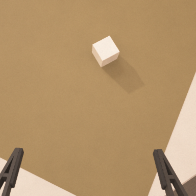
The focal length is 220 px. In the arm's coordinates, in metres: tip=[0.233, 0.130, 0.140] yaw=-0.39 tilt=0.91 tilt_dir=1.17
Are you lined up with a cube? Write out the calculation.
Cube: at (105, 51)
Where the gripper would land, going straight down: (86, 147)
Offset right in the image ≈ 0.018 m
Offset up in the image ≈ 0.096 m
Image right, in the arm's axes = (cos(yaw), sin(yaw)) = (cos(-0.39), sin(-0.39)) = (0.925, -0.380)
Image up, in the arm's axes = (-sin(yaw), cos(yaw)) = (0.380, 0.925)
Move = offset right * image right + offset up * image up = 0.018 * (0.925, -0.380) + 0.096 * (0.380, 0.925) = (0.053, 0.082) m
Target = tip + move = (0.233, 0.130) + (0.053, 0.082) = (0.286, 0.212) m
Distance to move = sqrt(0.053^2 + 0.082^2) = 0.098 m
Lined up (within 0.02 m)? 0.098 >= 0.02, so no
